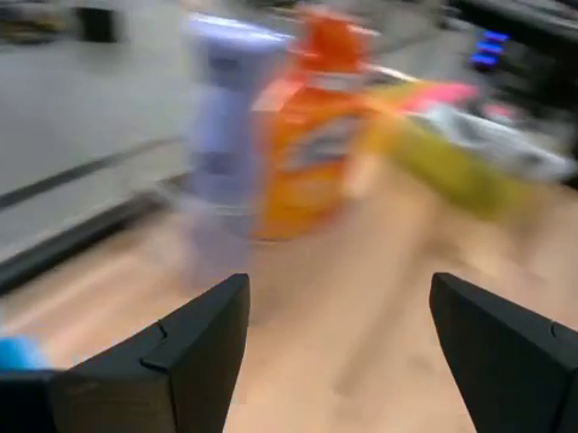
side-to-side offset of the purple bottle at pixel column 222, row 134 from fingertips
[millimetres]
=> 59 millimetres left, roughly.
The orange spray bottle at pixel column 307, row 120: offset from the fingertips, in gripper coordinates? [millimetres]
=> It's 11 millimetres left, 24 millimetres up and 213 millimetres forward in the gripper's frame.
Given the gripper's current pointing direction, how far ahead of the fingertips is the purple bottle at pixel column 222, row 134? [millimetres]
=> Around 127 millimetres to go.
